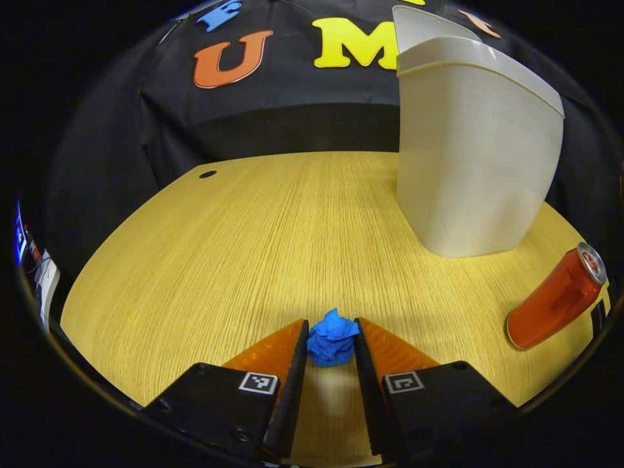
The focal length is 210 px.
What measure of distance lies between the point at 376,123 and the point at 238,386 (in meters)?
0.66

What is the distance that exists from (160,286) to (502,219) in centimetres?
40.5

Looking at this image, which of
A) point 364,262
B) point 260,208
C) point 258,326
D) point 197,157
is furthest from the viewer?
point 197,157

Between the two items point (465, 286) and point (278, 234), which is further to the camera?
point (278, 234)

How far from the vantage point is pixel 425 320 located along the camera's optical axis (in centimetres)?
14.7

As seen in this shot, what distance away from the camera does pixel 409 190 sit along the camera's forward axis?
0.25 m

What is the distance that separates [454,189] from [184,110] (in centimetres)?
78.8

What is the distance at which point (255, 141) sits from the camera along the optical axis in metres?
0.57

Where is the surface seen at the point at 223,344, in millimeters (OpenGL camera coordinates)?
(-80, -106, -144)

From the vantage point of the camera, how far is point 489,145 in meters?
0.11

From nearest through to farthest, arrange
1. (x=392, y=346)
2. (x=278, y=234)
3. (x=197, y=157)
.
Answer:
(x=392, y=346), (x=278, y=234), (x=197, y=157)

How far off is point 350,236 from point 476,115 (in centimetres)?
20.5

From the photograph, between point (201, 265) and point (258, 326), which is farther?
point (201, 265)

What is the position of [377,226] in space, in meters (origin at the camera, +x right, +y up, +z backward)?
(0.085, 0.011, -0.262)

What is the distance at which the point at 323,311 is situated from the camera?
6.66 inches

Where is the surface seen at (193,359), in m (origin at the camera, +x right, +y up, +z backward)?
(-0.109, -0.123, -0.128)

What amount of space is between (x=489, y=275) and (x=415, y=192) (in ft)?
0.48

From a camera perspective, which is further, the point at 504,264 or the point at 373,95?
the point at 373,95

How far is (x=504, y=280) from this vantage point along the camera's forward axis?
15.8 cm

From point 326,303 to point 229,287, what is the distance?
10.2 centimetres

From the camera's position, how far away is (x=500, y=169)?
0.12 meters

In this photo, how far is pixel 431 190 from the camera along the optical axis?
0.601 feet

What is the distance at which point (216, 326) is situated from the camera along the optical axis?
15.9cm
